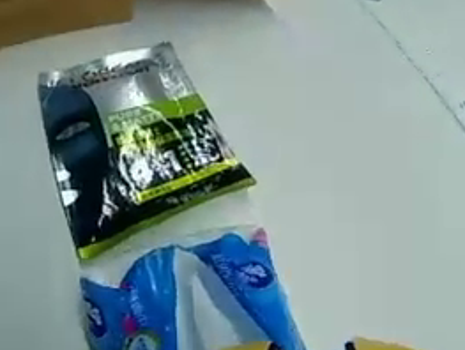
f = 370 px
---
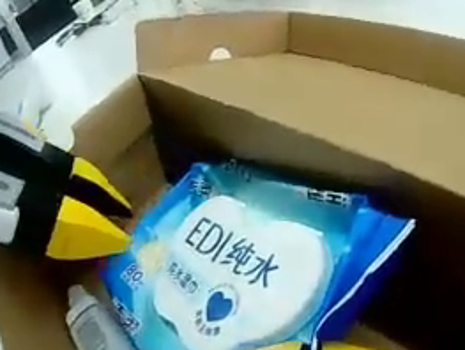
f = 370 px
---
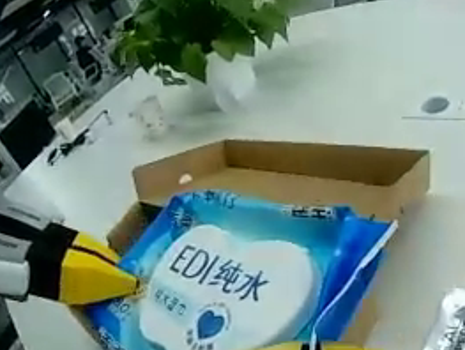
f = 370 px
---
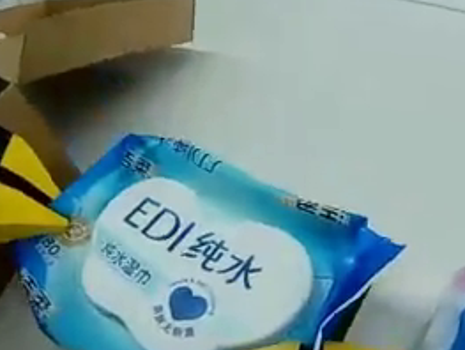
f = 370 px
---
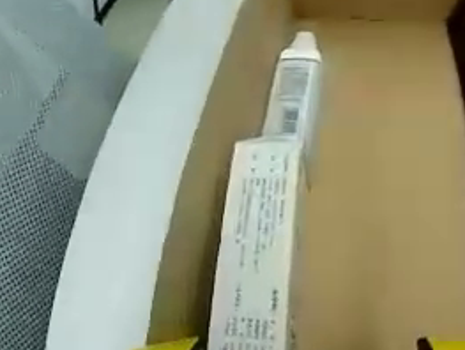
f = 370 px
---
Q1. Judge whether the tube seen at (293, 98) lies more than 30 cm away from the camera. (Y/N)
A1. N

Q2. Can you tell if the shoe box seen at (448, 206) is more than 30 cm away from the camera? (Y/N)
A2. N

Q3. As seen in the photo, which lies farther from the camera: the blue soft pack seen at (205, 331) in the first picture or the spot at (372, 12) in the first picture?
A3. the spot at (372, 12) in the first picture

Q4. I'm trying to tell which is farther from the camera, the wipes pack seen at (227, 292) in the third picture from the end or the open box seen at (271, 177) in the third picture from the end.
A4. the open box

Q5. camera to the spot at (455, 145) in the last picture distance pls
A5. 19.1 cm

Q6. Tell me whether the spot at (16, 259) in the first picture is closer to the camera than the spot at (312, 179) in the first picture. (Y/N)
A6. Y

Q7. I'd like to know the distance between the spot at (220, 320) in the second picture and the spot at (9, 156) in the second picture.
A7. 14.8 cm

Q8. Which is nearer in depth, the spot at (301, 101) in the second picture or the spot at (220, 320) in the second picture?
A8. the spot at (220, 320) in the second picture

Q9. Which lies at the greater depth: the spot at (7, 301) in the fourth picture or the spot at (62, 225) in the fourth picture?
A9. the spot at (7, 301) in the fourth picture

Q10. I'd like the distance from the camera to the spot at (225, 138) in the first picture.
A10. 26.6 cm

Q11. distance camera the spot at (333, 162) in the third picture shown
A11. 40.9 cm

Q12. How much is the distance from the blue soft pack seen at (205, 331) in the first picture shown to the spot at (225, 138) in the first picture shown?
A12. 15.4 cm

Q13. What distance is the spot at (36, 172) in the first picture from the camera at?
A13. 22.7 cm

